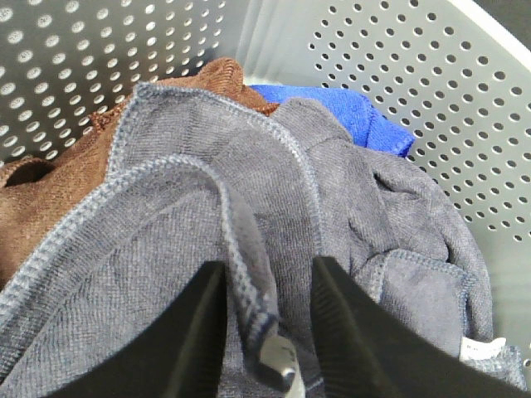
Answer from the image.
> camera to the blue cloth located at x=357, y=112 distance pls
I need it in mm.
244 mm, roughly.
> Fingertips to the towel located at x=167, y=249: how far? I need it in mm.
Close to 45 mm.
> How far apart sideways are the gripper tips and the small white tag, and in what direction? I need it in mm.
Close to 110 mm to the right.
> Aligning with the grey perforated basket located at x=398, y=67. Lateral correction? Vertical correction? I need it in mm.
74 mm to the right and 51 mm up to line up with the grey perforated basket.
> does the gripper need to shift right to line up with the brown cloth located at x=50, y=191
no
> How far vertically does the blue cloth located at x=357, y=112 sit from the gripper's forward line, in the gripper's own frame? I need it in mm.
The blue cloth located at x=357, y=112 is 24 mm up.
